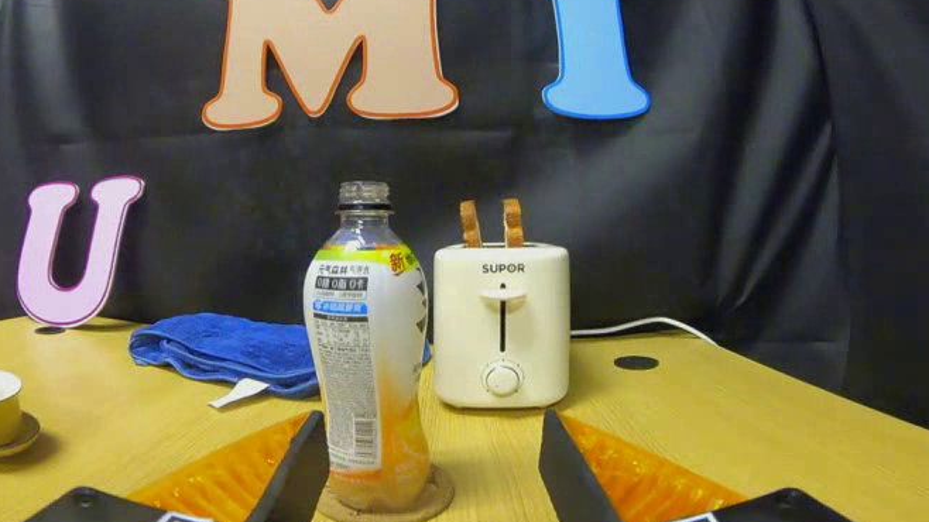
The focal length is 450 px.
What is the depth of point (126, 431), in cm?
27.5
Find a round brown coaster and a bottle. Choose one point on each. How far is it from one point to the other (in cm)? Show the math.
Round brown coaster: at (439, 488), depth ≈ 24.3 cm
Bottle: at (364, 277), depth ≈ 20.0 cm
Difference in the image plane ≈ 16.7 cm
Depth difference = 24.3 - 20.0 = 4.3 cm
Total distance = sqrt(difference in the image plane^2 + depth difference^2) = sqrt(16.7^2 + 4.3^2) = 17.2 cm
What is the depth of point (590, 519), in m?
0.085
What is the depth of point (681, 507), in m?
0.078
